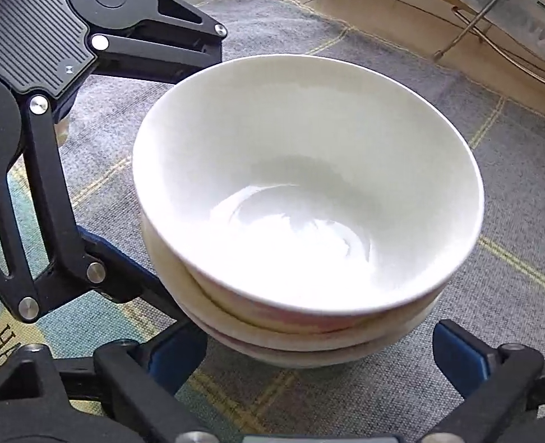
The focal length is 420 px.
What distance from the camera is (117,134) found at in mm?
262

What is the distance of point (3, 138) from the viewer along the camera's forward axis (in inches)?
4.69

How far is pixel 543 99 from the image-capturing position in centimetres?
31.7

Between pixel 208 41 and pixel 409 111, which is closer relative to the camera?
pixel 409 111

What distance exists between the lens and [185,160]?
0.128 metres

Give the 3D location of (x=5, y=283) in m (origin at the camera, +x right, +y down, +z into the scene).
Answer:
(-0.086, 0.019, 0.112)

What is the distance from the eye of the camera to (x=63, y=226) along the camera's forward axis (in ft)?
0.423

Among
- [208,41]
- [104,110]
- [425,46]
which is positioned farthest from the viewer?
[425,46]

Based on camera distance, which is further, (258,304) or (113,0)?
(113,0)

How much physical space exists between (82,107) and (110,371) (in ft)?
0.814

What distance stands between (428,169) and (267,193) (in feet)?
0.190

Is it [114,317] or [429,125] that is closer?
[429,125]

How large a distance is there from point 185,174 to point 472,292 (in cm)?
15.6

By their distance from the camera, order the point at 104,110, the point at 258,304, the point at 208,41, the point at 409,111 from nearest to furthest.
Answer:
the point at 258,304 < the point at 409,111 < the point at 208,41 < the point at 104,110

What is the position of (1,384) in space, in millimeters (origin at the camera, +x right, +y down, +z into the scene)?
(-58, 33, 69)

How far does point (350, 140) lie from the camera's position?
155 millimetres

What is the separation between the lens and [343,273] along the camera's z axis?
0.139m

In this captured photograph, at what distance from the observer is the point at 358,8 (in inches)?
15.88

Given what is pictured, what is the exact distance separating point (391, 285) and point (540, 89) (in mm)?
331

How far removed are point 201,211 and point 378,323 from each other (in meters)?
0.065

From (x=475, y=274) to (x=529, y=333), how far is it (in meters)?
0.045

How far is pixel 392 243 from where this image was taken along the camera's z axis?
140mm

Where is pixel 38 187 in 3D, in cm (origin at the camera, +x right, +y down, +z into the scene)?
(-8.1, -1.2, 12.7)
